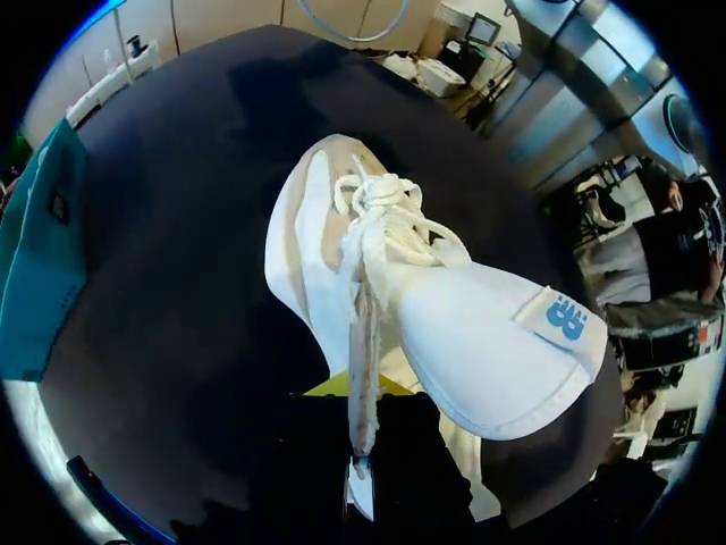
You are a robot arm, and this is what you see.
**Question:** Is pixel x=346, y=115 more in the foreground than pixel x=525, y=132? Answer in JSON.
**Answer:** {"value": true}

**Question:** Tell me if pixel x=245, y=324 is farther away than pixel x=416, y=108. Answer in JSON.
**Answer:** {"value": false}

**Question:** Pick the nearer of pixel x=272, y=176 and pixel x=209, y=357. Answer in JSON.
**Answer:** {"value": "pixel x=209, y=357"}

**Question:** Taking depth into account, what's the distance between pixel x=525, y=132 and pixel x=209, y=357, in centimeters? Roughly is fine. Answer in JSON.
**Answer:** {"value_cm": 81}

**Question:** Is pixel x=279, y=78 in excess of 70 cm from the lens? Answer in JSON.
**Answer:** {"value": false}

